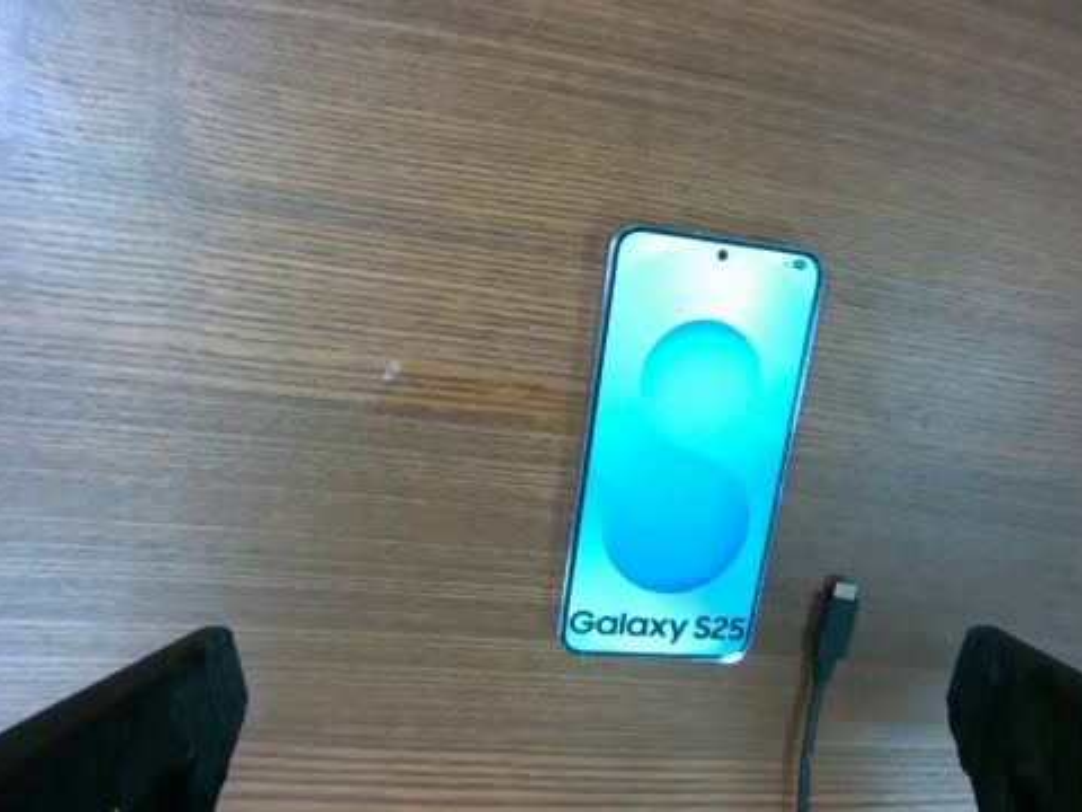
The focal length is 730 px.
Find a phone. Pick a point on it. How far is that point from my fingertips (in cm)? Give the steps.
Where the fingertips would meet: at (596, 667), depth ≈ 9.5 cm
Phone: at (708, 305), depth ≈ 23.5 cm
Ahead = object depth − fingertip depth = 23.5 − 9.5 = 14.0 cm
Right of the fingertips ≈ 3.5 cm
Down from the fingertips ≈ -6.7 cm
Total distance = √(ahead² + right² + down²) = √(14.0² + 3.5² + (-6.7)²) = 15.9 cm
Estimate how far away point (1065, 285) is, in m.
0.265
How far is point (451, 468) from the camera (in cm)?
23.9
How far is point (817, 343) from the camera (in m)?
0.253
